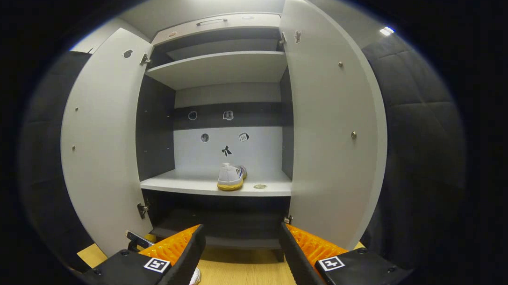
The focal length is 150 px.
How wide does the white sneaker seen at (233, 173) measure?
Somewhere near 2.5 inches.
